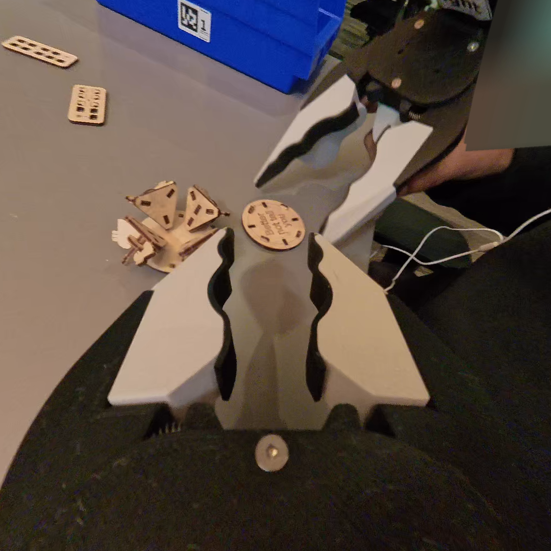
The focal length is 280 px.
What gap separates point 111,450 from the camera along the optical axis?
5.6cm

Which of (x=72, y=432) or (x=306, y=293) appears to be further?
(x=306, y=293)

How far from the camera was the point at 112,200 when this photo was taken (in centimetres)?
19.9

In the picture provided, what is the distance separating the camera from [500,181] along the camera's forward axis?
23.9 cm

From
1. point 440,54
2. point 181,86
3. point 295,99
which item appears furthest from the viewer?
point 295,99

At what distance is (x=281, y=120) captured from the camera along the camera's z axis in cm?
31.6

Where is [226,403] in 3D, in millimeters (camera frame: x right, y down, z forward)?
(-27, 69, 155)

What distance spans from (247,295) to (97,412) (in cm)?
13.2

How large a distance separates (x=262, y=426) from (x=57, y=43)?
399 millimetres

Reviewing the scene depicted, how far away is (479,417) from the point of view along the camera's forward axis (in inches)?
2.40

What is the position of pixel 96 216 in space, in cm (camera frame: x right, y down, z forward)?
(-12.2, -4.1, 18.8)

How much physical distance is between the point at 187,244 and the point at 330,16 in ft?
1.55

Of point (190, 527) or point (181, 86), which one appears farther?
point (181, 86)

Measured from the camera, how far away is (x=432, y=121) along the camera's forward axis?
16.4cm

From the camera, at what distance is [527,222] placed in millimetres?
238

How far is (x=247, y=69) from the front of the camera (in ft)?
1.11

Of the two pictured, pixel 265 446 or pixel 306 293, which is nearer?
pixel 265 446

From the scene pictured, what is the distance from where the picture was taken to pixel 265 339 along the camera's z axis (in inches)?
7.05

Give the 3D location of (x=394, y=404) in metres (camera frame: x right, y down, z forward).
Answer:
(0.026, 0.029, 0.064)

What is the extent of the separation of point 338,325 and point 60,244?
7.05 inches

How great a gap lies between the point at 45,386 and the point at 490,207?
1.169 ft

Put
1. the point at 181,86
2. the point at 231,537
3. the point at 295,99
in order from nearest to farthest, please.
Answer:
the point at 231,537, the point at 181,86, the point at 295,99

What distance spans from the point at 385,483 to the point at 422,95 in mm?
199
